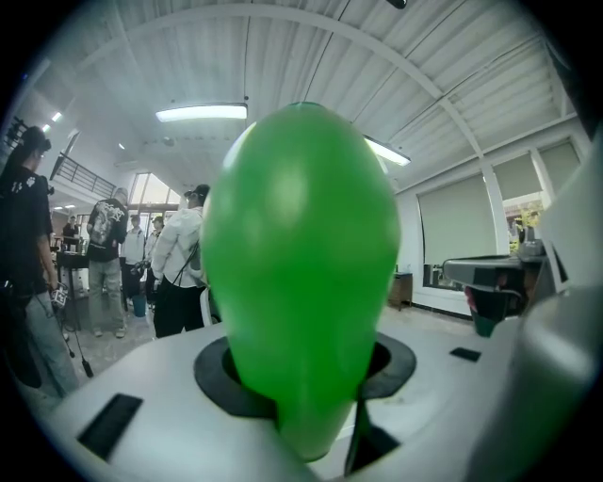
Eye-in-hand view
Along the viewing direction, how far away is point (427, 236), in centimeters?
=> The depth is 285.5 cm.
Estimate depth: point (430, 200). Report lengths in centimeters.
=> It's roughly 276.7 cm from the lens.
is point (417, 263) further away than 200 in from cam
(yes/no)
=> No
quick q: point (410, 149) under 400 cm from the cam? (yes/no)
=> Yes
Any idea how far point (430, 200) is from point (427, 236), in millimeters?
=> 923 mm
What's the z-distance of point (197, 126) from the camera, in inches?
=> 63.9 in from the camera.
